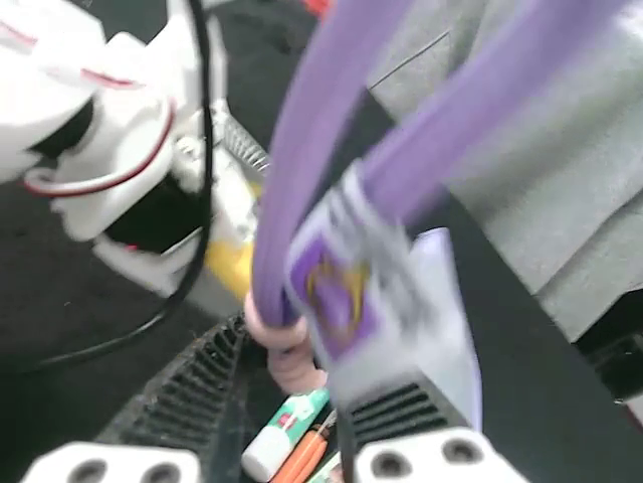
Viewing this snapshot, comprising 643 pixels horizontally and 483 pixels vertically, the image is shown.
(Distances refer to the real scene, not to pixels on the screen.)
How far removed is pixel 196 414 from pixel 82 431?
18.3 cm

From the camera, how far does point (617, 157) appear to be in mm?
507

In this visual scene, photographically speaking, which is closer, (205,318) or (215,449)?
(215,449)

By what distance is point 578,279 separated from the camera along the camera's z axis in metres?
0.589

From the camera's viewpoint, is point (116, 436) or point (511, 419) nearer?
point (116, 436)

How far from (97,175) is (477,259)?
42.6 cm

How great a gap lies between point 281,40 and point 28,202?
1.342 feet

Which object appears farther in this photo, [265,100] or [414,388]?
[265,100]

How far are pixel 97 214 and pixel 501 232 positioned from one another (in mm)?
567

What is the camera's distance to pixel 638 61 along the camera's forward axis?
1.546 ft

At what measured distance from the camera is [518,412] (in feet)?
1.233

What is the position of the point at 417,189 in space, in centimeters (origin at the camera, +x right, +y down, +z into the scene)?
(1.9, -0.8, 8.3)

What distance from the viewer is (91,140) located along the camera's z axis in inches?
5.06

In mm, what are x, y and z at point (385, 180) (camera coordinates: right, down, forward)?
(13, -10, 84)

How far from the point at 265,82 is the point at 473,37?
0.266 meters

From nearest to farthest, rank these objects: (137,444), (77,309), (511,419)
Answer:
(137,444)
(77,309)
(511,419)

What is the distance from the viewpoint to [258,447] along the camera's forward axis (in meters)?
0.256

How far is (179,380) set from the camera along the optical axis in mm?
93

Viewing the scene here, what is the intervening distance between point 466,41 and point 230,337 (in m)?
0.574

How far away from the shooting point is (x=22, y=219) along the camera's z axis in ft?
0.918

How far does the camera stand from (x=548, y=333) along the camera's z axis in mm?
462

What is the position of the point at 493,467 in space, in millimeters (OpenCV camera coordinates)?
(29, 37, 73)

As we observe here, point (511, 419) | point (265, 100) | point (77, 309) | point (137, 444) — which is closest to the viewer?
point (137, 444)
